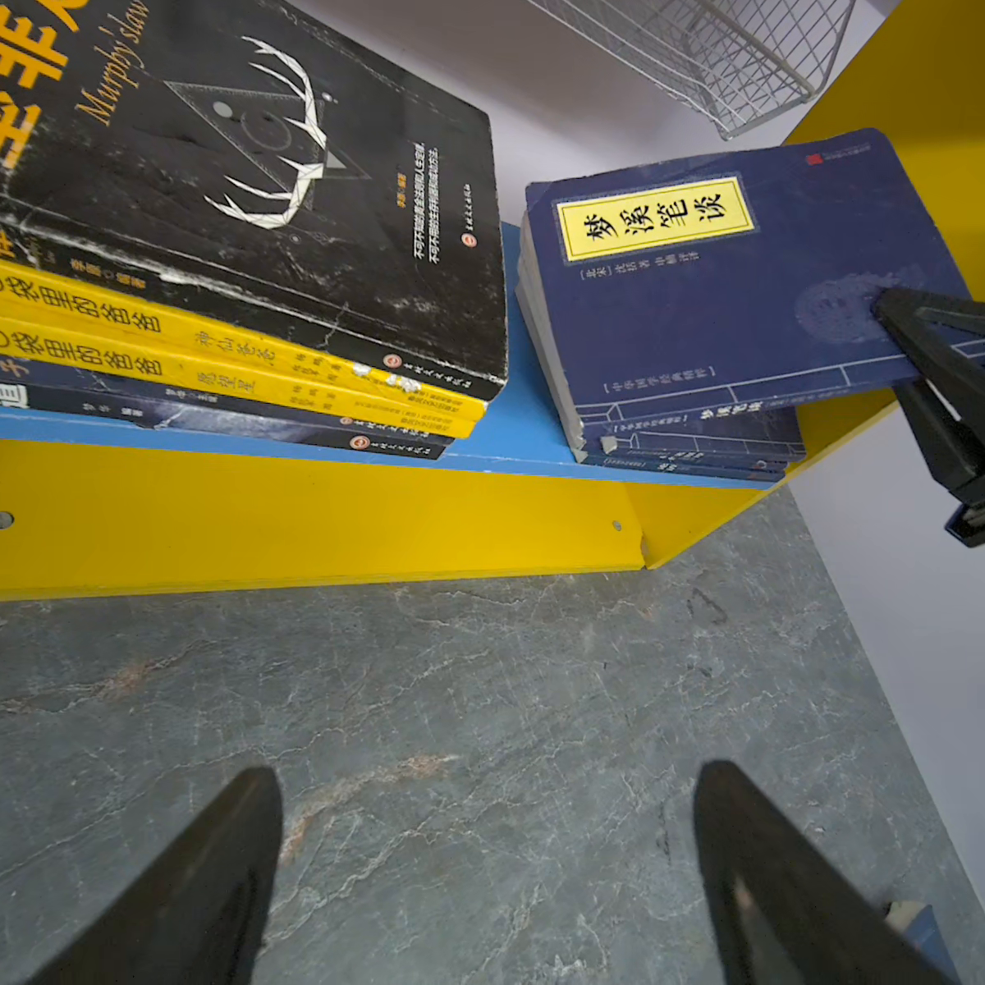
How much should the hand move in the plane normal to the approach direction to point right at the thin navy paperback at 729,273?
4.9 in right and 2.1 in up
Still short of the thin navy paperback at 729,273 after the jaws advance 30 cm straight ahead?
Nope
